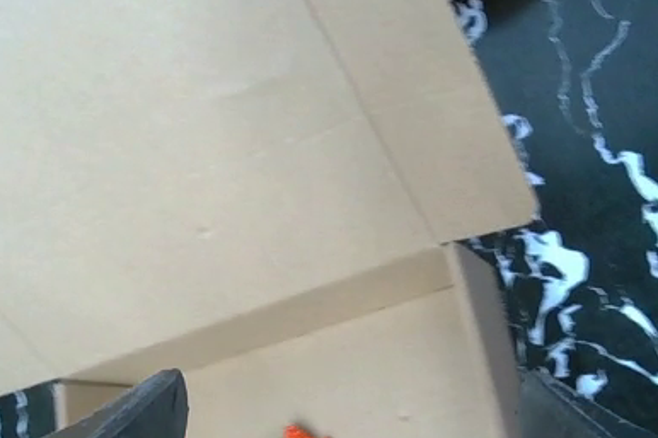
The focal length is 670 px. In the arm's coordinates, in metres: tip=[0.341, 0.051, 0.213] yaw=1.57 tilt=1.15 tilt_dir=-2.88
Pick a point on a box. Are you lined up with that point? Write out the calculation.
Box: at (183, 130)
Going straight down, the gripper lands at: (561, 416)
Gap right in the picture ~ -0.117 m
Gap up in the picture ~ 0.117 m
Picture right, in the arm's axes = (cos(yaw), sin(yaw)) = (cos(1.57), sin(1.57)) = (0.001, 1.000)
Picture up, in the arm's axes = (-sin(yaw), cos(yaw)) = (-1.000, 0.001)
Move = gap right * picture right + gap up * picture up = -0.117 * (0.001, 1.000) + 0.117 * (-1.000, 0.001) = (-0.117, -0.117) m
New position = tip + move = (0.341, 0.051) + (-0.117, -0.117) = (0.224, -0.066) m
Distance to move = sqrt((-0.117)**2 + (-0.117)**2) = 0.165 m
Lined up (within 0.02 m)? 0.165 >= 0.02, so no
